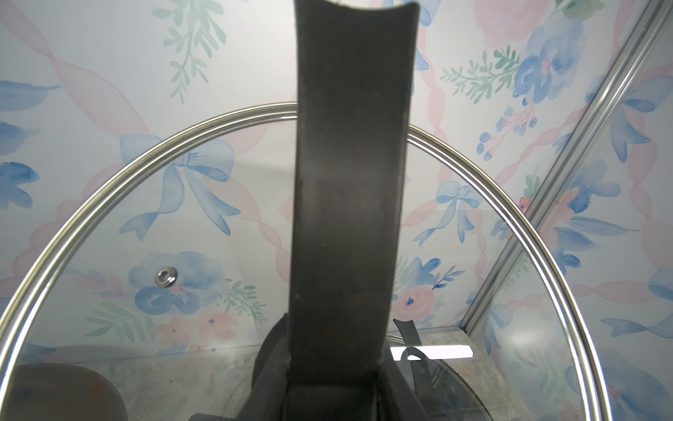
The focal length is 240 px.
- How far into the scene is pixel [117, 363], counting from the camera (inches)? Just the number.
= 17.0
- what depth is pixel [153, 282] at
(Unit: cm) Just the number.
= 41.4
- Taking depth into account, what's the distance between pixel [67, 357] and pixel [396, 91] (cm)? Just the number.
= 66.4
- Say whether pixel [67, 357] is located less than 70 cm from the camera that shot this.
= Yes
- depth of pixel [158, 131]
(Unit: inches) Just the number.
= 12.9
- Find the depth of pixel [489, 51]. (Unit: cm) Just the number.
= 42.1
